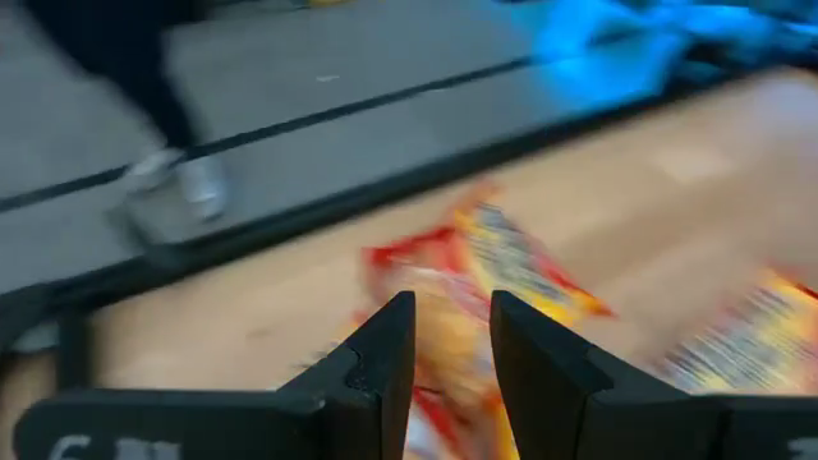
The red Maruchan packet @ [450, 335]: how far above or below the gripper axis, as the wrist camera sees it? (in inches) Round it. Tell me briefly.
Move 4 inches down.
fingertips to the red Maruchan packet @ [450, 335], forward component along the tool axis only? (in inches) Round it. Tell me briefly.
About 5 inches.
